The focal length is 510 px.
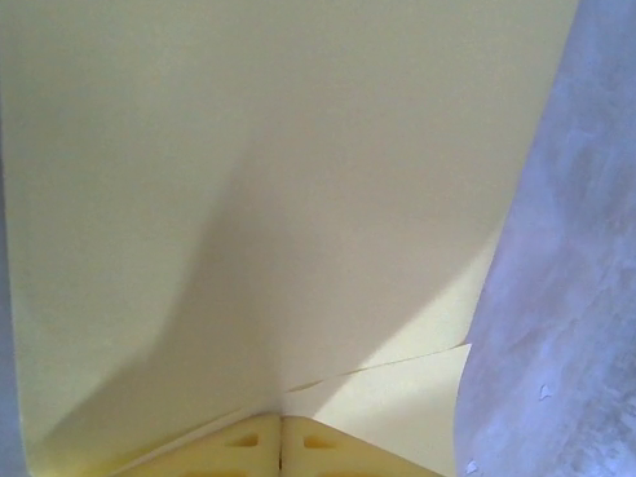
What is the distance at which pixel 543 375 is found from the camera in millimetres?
197

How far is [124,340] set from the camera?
0.065m

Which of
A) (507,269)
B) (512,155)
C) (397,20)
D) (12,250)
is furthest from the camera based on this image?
(507,269)

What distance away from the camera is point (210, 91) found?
63 mm

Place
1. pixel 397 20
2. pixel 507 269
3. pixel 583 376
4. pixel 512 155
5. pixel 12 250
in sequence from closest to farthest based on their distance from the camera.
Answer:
1. pixel 12 250
2. pixel 397 20
3. pixel 512 155
4. pixel 507 269
5. pixel 583 376

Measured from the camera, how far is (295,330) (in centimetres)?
8.7

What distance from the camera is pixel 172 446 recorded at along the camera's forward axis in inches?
2.98

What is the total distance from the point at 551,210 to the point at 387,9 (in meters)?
0.097

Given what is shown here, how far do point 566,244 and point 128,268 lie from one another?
0.151 metres

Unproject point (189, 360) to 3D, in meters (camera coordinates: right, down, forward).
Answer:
(-0.019, 0.018, 0.073)

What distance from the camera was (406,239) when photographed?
0.101 meters

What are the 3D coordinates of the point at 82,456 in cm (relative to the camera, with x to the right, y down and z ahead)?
(-3.2, 3.0, 6.5)

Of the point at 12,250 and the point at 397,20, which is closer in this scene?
the point at 12,250

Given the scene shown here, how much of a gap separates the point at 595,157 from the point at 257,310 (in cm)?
13.3

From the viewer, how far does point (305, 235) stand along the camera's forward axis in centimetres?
8.2

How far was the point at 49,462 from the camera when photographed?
62mm

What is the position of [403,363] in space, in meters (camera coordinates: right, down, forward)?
(0.019, 0.028, 0.114)

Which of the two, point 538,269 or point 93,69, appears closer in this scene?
point 93,69

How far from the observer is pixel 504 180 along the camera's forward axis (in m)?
0.124

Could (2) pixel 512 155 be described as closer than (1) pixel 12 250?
No

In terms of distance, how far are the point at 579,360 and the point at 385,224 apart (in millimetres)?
174

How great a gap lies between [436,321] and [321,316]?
0.039 metres

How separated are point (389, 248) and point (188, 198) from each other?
0.046 meters
